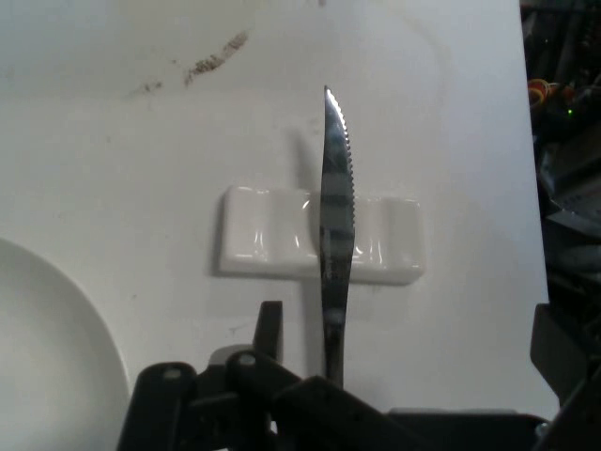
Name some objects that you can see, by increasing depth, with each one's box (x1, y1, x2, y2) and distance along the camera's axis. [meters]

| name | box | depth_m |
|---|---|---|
| white plate | [0, 240, 129, 451] | 0.255 |
| silver serrated knife | [319, 86, 355, 387] | 0.277 |
| white ceramic cutlery rest | [220, 187, 425, 285] | 0.278 |

